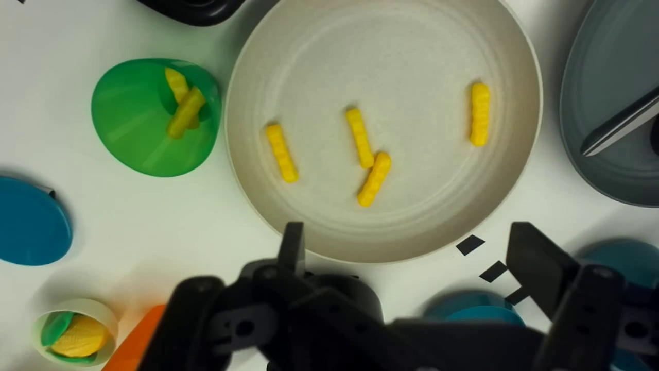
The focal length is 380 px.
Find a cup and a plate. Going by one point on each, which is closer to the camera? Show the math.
Cup: pixel (136, 131), depth ≈ 27.3 cm
Plate: pixel (412, 67), depth ≈ 30.2 cm
Comparison: 27.3 < 30.2
Answer: cup
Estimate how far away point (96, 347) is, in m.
0.36
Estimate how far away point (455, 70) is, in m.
0.30
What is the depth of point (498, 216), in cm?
37.8
